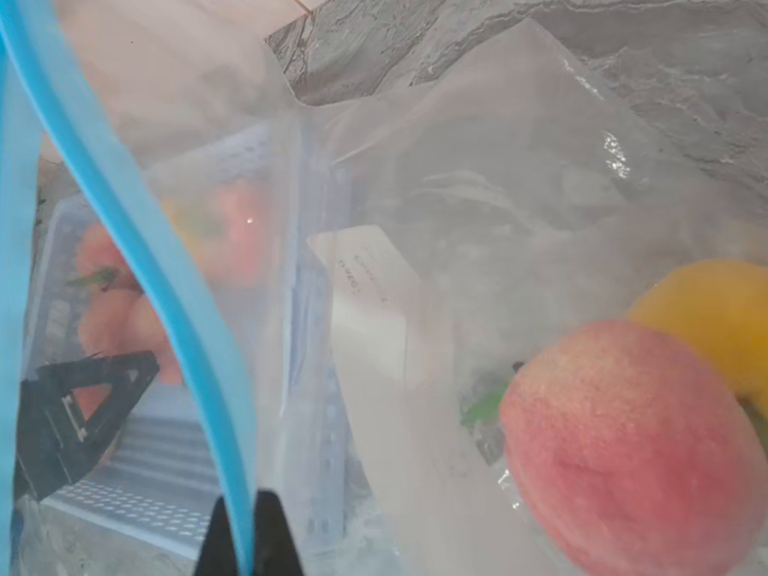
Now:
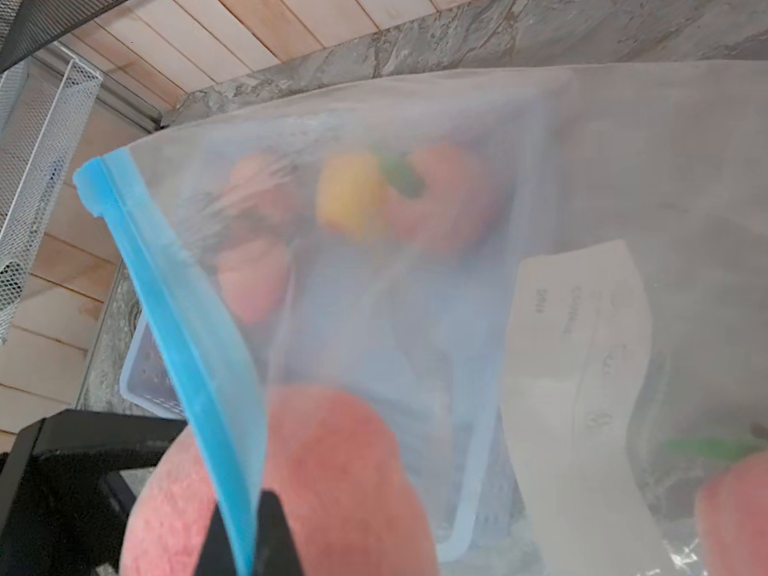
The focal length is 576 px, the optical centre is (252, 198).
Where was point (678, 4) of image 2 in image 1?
[420, 11]
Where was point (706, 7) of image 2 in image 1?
[439, 10]
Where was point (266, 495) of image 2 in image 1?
on the gripper
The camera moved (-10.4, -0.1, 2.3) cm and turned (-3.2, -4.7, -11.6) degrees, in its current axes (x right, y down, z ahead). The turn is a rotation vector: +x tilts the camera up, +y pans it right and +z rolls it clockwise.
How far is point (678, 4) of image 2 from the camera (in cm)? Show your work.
Same point in image 1: (420, 11)
Lens distortion: small, but non-square pixels can throw off triangulation
Depth by eye ≈ 39.6 cm
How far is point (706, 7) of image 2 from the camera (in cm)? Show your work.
Same point in image 1: (439, 10)
Lens distortion: small, but non-square pixels can throw off triangulation
Depth by eye ≈ 38.2 cm
